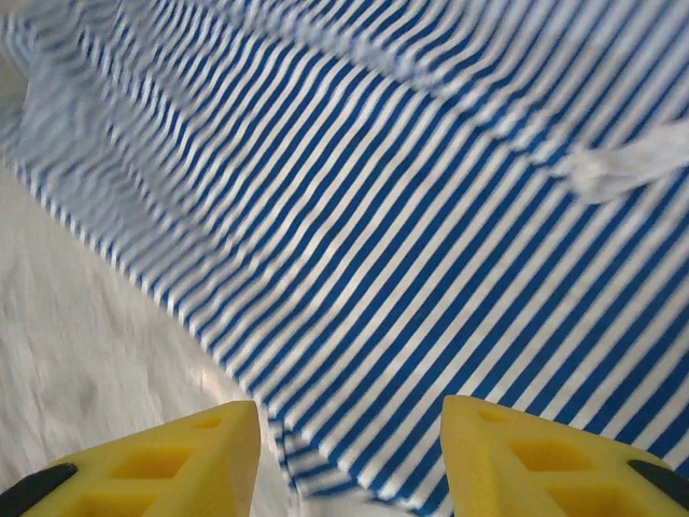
Aiming the tool tip at the striped cloth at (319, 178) without moving forward requires 1.4 centimetres left and 1.8 centimetres up.
The z-distance from the camera to the striped cloth is 21.2 centimetres.
